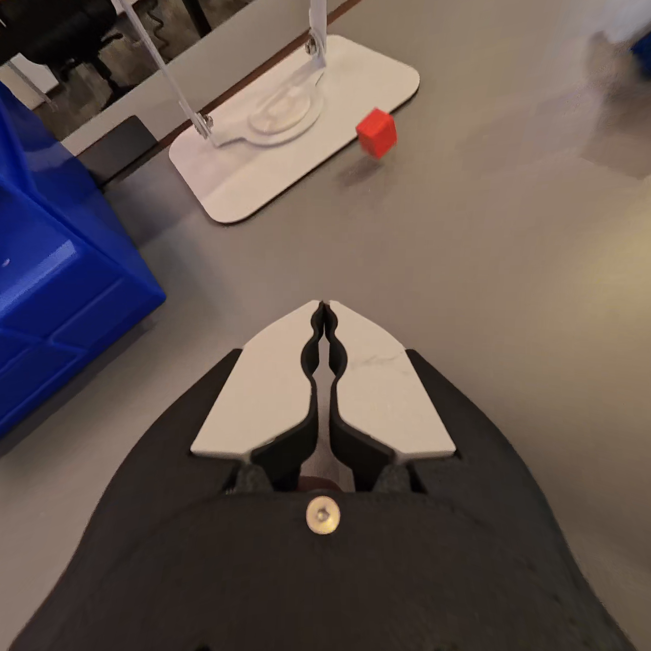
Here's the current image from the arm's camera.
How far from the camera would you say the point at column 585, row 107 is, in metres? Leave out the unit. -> 0.192
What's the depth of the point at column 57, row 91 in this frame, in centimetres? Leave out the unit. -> 255.3
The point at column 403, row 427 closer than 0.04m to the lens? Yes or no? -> No
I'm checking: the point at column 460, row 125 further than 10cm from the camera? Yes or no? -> Yes
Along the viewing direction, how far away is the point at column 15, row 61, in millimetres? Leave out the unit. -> 2300
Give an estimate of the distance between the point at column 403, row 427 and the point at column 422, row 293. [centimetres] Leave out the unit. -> 12.0
